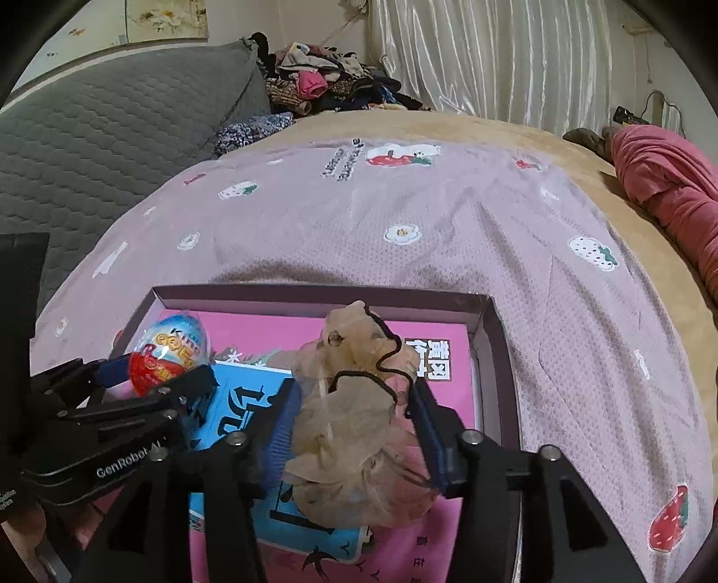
<question>Who's farther from the camera here, the beige scrunchie at (355, 417) or the point at (490, 422)?</question>
<answer>point at (490, 422)</answer>
<question>In three-dimensional space, how far apart are the point at (439, 530) and the beige scrunchie at (355, 417) in m? Number only.</question>
<answer>0.08</answer>
<question>The point at (550, 375): how much farther than the point at (359, 445) in m? Number only.</question>
<answer>0.05</answer>
<question>Figure out the depth difference between the point at (380, 103) and the closer point at (213, 352)
I need it in m. Number only.</question>
<answer>1.07</answer>
